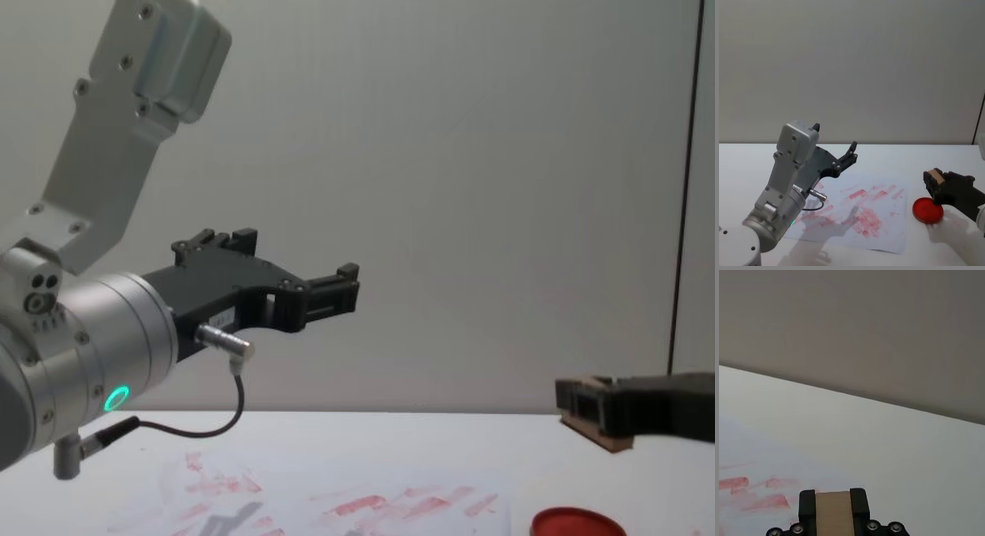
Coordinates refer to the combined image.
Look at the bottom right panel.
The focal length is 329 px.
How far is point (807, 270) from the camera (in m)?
0.388
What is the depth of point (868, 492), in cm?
31.7
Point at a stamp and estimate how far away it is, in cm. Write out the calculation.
Position in the image: (836, 526)
Opposite edges: (816, 530), (853, 528)
Size in the image = √((853 − 816)² + (530 − 528)²) = 37 px
Actual size ≈ 1.6 cm
Depth = focal length × actual size ÷ size in the image = 329 × 1.6 ÷ 37 = 14.2 cm
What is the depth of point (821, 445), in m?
0.366
